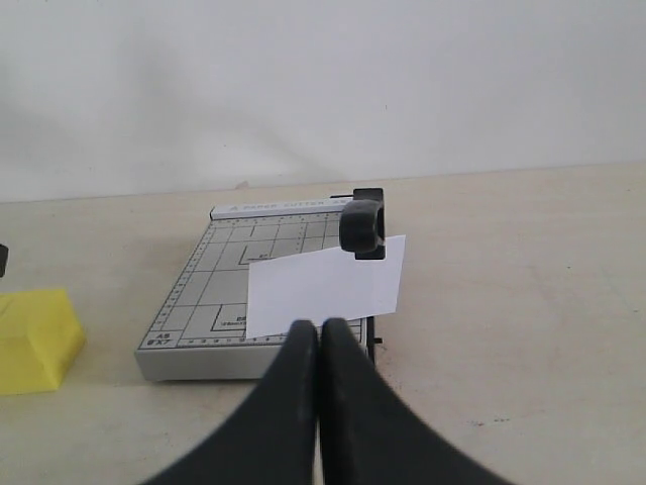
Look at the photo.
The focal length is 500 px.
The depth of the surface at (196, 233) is 24.5 in.
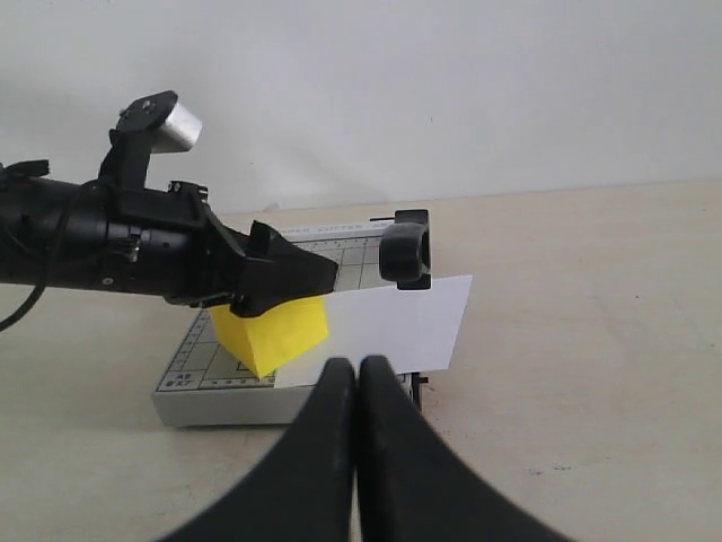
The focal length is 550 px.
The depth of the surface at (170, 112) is 12.0 in.
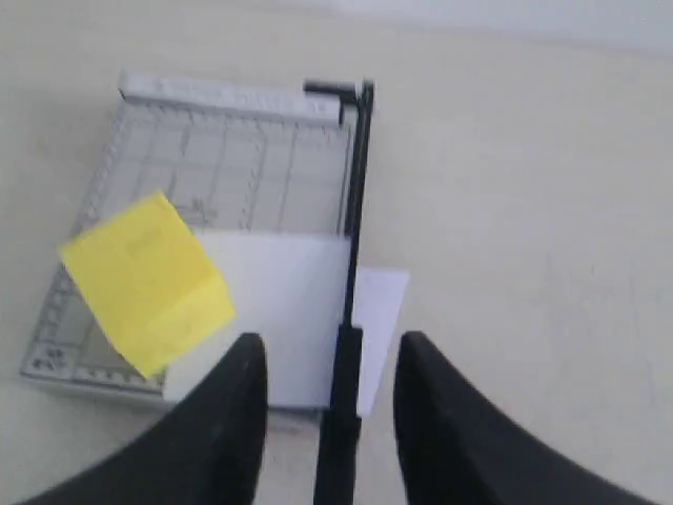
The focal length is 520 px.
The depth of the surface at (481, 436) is 3.0 in.
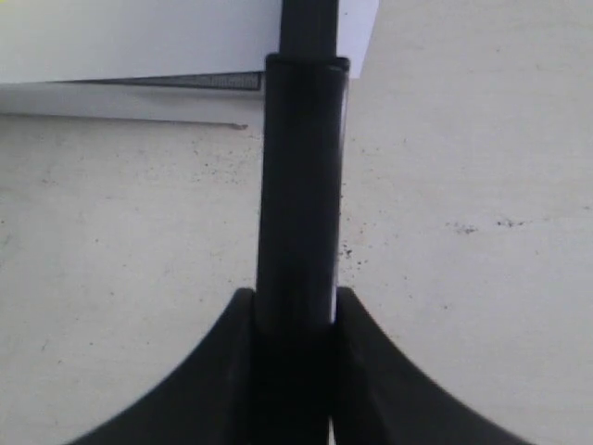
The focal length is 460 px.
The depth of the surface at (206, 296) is 6.4 in.
